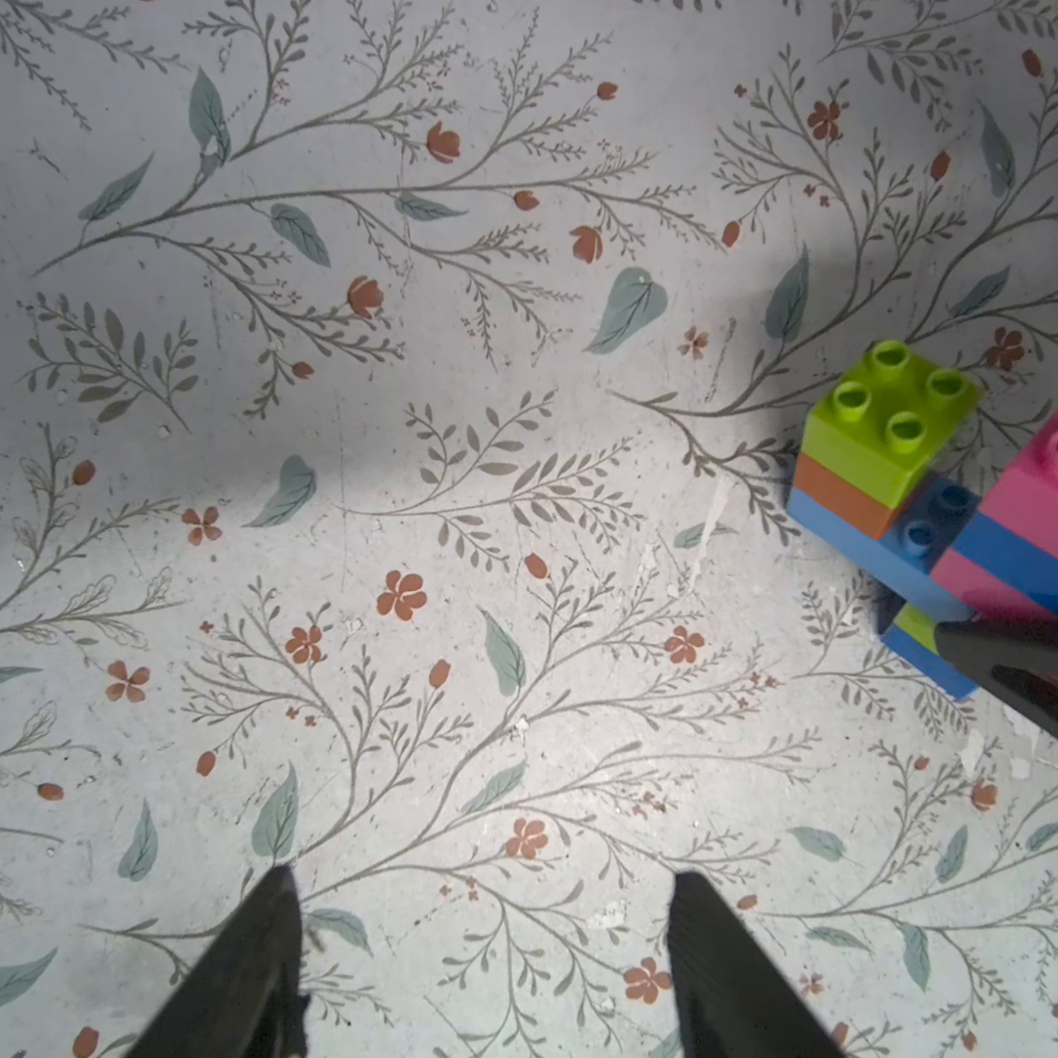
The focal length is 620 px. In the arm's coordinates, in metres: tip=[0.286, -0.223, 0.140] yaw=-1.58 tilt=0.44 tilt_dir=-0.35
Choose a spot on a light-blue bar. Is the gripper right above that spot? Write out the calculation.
Light-blue bar: at (925, 535)
Spot straight below the gripper: (449, 685)
Offset right in the image ≈ 0.141 m
Offset up in the image ≈ 0.049 m
Image right, in the arm's axes = (cos(yaw), sin(yaw)) = (cos(-1.58), sin(-1.58)) = (-0.009, -1.000)
Image up, in the arm's axes = (-sin(yaw), cos(yaw)) = (1.000, -0.009)
Move = offset right × image right + offset up × image up = 0.141 × (-0.009, -1.000) + 0.049 × (1.000, -0.009) = (0.048, -0.141) m
Goal = tip + move = (0.286, -0.223) + (0.048, -0.141) = (0.334, -0.364) m
Distance to move = √(0.048² + (-0.141)²) = 0.149 m
Lined up (within 0.02 m)? 0.149 ≥ 0.02, so no
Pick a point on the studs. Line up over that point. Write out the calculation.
Studs: at (891, 354)
Spot straight below the gripper: (449, 685)
Offset right in the image ≈ 0.120 m
Offset up in the image ≈ 0.098 m
Image right, in the arm's axes = (cos(yaw), sin(yaw)) = (cos(-1.58), sin(-1.58)) = (-0.009, -1.000)
Image up, in the arm's axes = (-sin(yaw), cos(yaw)) = (1.000, -0.009)
Move = offset right × image right + offset up × image up = 0.120 × (-0.009, -1.000) + 0.098 × (1.000, -0.009) = (0.097, -0.121) m
Goal = tip + move = (0.286, -0.223) + (0.097, -0.121) = (0.383, -0.344) m
Distance to move = √(0.097² + (-0.121)²) = 0.155 m
Lined up before moving (within 0.02 m)? 0.155 ≥ 0.02, so no
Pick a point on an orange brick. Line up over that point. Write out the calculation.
Orange brick: at (847, 491)
Spot straight below the gripper: (449, 685)
Offset right in the image ≈ 0.118 m
Offset up in the image ≈ 0.062 m
Image right, in the arm's axes = (cos(yaw), sin(yaw)) = (cos(-1.58), sin(-1.58)) = (-0.009, -1.000)
Image up, in the arm's axes = (-sin(yaw), cos(yaw)) = (1.000, -0.009)
Move = offset right × image right + offset up × image up = 0.118 × (-0.009, -1.000) + 0.062 × (1.000, -0.009) = (0.061, -0.119) m
Goal = tip + move = (0.286, -0.223) + (0.061, -0.119) = (0.347, -0.342) m
Distance to move = √(0.061² + (-0.119)²) = 0.134 m
Lined up before moving (within 0.02 m)? 0.134 ≥ 0.02, so no
